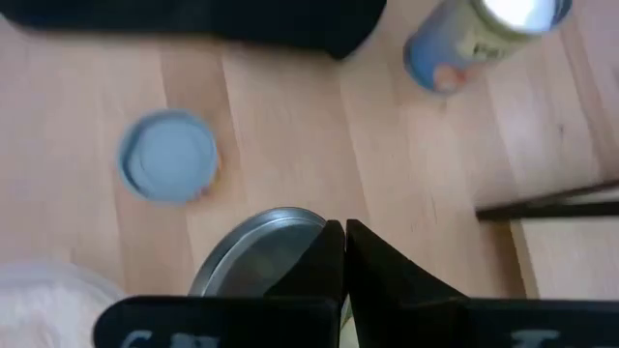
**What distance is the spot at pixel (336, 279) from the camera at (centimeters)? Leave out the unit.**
6.5

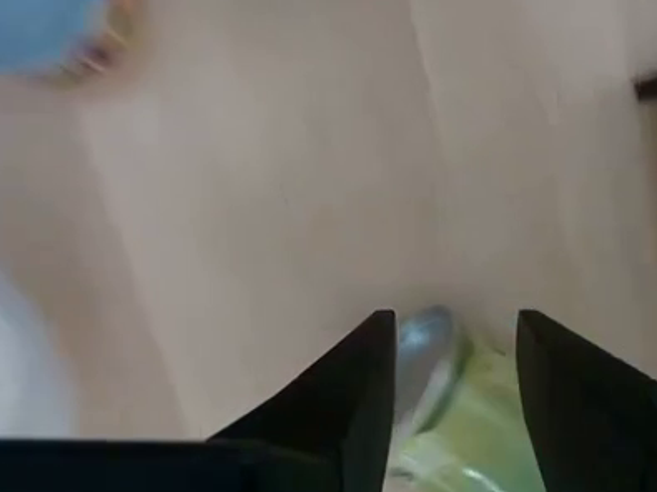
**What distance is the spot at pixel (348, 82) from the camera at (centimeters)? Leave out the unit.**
22.7

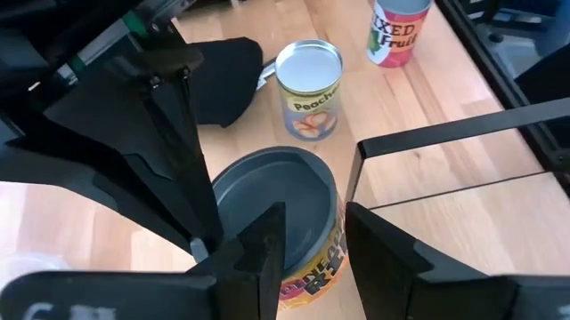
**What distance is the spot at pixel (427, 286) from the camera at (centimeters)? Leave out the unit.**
5.4

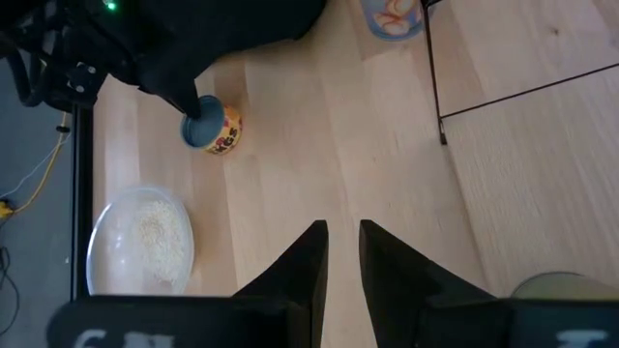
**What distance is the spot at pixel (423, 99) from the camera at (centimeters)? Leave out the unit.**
29.2

